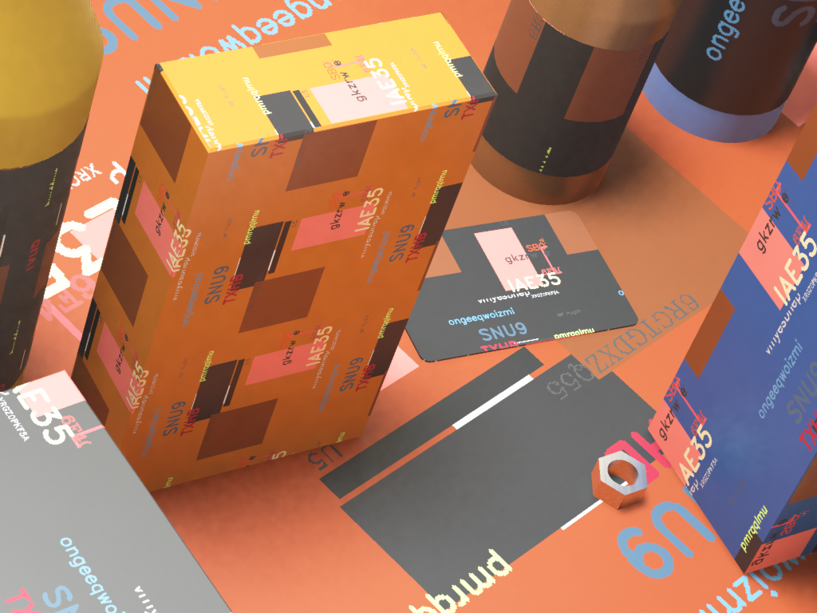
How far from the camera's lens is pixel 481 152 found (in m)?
1.005

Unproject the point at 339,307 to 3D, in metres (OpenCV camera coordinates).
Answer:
(-0.021, 0.000, 0.848)

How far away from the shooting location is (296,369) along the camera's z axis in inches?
33.99

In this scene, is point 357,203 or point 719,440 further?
point 719,440

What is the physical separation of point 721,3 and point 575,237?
0.328ft

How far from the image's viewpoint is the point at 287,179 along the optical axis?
783 mm

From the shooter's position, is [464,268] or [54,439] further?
[464,268]

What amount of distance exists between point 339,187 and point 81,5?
0.089 meters

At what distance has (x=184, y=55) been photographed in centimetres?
101.1

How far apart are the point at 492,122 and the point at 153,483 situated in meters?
0.201

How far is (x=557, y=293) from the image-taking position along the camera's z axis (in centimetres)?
98.0

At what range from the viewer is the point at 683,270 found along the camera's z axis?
1.005m

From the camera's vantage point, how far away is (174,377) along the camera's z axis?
83.4 cm

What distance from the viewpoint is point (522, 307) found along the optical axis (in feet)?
3.186

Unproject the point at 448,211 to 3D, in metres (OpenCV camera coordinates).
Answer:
(0.012, -0.028, 0.836)

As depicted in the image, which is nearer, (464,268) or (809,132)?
(809,132)

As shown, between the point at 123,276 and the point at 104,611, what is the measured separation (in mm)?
116
